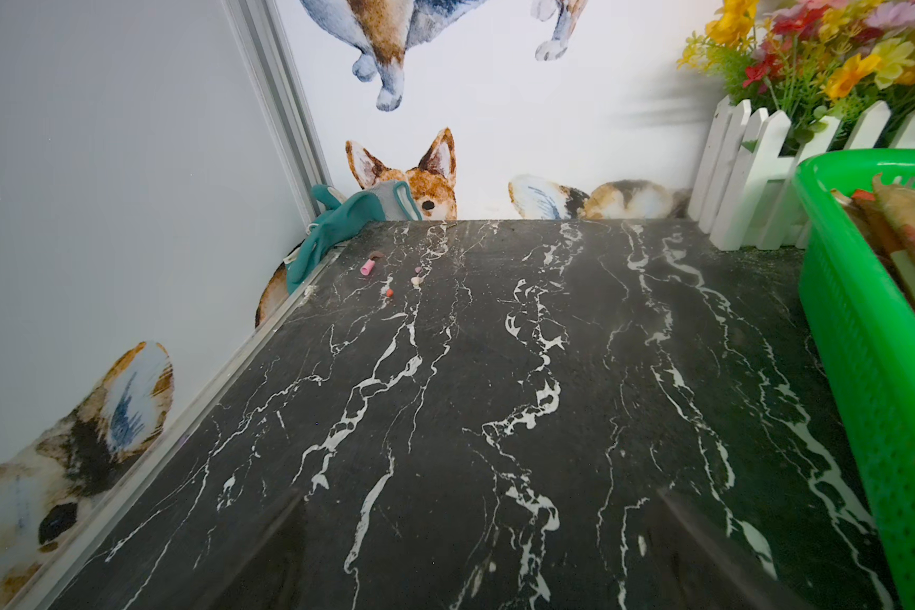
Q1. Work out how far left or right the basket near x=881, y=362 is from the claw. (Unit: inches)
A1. Right 6.2 in

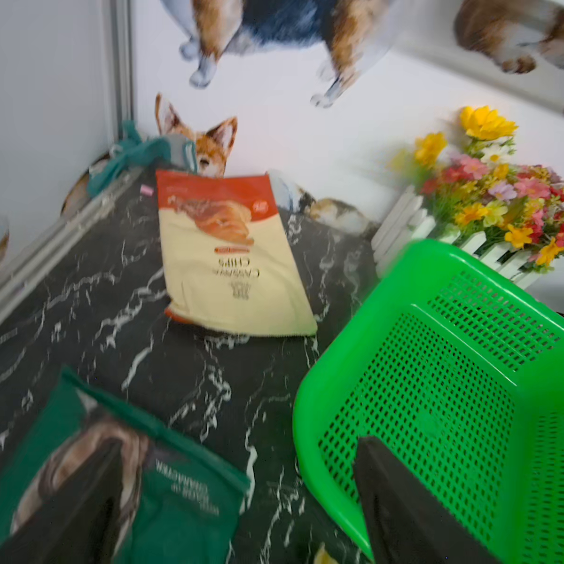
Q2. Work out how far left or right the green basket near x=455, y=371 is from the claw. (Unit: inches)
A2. Right 11.1 in

